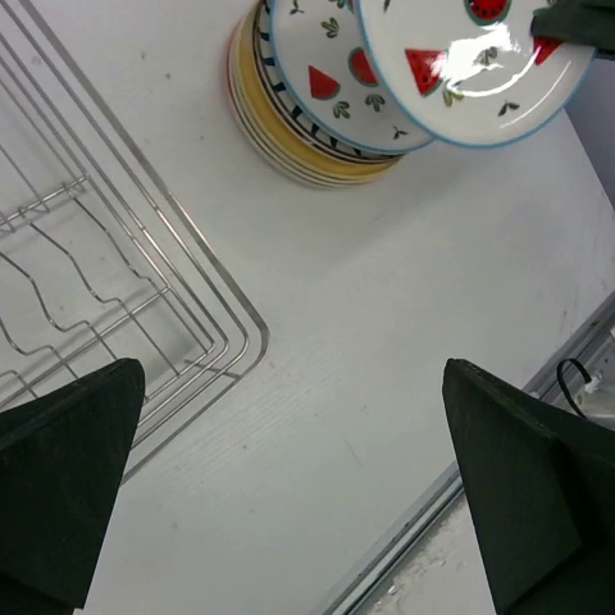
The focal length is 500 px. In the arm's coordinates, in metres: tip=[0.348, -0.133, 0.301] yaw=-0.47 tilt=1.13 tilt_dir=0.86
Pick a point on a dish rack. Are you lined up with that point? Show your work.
Dish rack: pixel (53, 262)
Going straight down, the gripper lands at: (142, 395)
Error right in the image: about -0.075 m
Error up in the image: about 0.104 m
Image right, in the arm's axes = (cos(yaw), sin(yaw)) = (cos(-0.47), sin(-0.47)) = (0.892, -0.453)
Image up, in the arm's axes = (-sin(yaw), cos(yaw)) = (0.453, 0.892)
Move = error right * image right + error up * image up = -0.075 * (0.892, -0.453) + 0.104 * (0.453, 0.892) = (-0.020, 0.127) m
New position = tip + move = (0.348, -0.133) + (-0.020, 0.127) = (0.328, -0.006) m
Distance to move = sqrt((-0.020)^2 + 0.127^2) = 0.129 m
Lined up (within 0.02 m)? 0.129 >= 0.02, so no
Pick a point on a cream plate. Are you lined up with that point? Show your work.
Cream plate: pixel (463, 64)
Going straight down, the gripper lands at: (142, 395)
Error right in the image: about 0.173 m
Error up in the image: about 0.226 m
Image right, in the arm's axes = (cos(yaw), sin(yaw)) = (cos(-0.47), sin(-0.47)) = (0.892, -0.453)
Image up, in the arm's axes = (-sin(yaw), cos(yaw)) = (0.453, 0.892)
Move = error right * image right + error up * image up = 0.173 * (0.892, -0.453) + 0.226 * (0.453, 0.892) = (0.257, 0.123) m
New position = tip + move = (0.348, -0.133) + (0.257, 0.123) = (0.605, -0.010) m
Distance to move = sqrt(0.257^2 + 0.123^2) = 0.285 m
Lined up (within 0.02 m)? 0.285 >= 0.02, so no
